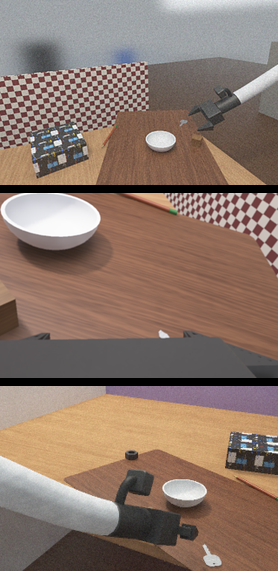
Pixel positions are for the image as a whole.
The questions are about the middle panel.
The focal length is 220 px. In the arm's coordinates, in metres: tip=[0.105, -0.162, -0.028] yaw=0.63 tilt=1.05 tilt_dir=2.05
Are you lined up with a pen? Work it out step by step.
Pen: at (140, 199)
Where the gripper would land if it went straight down: (107, 366)
Gap right in the image ≈ 0.032 m
Gap up in the image ≈ 0.296 m
Image right, in the arm's axes = (cos(yaw), sin(yaw)) = (cos(0.63), sin(0.63)) = (0.808, 0.589)
Image up, in the arm's axes = (-sin(yaw), cos(yaw)) = (-0.589, 0.808)
Move = gap right * image right + gap up * image up = 0.032 * (0.808, 0.589) + 0.296 * (-0.589, 0.808) = (-0.148, 0.258) m
Target = tip + move = (0.105, -0.162) + (-0.148, 0.258) = (-0.043, 0.096) m
Length of the move = sqrt((-0.148)^2 + 0.258^2) = 0.297 m
Lined up (within 0.02 m)? 0.297 >= 0.02, so no
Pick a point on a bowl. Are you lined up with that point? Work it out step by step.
Bowl: at (50, 219)
Where the gripper would land if it went straight down: (107, 366)
Gap right in the image ≈ -0.084 m
Gap up in the image ≈ 0.165 m
Image right, in the arm's axes = (cos(yaw), sin(yaw)) = (cos(0.63), sin(0.63)) = (0.808, 0.589)
Image up, in the arm's axes = (-sin(yaw), cos(yaw)) = (-0.589, 0.808)
Move = gap right * image right + gap up * image up = -0.084 * (0.808, 0.589) + 0.165 * (-0.589, 0.808) = (-0.165, 0.084) m
Target = tip + move = (0.105, -0.162) + (-0.165, 0.084) = (-0.060, -0.078) m
Length of the move = sqrt((-0.165)^2 + 0.084^2) = 0.185 m
Lined up (within 0.02 m)? 0.185 >= 0.02, so no
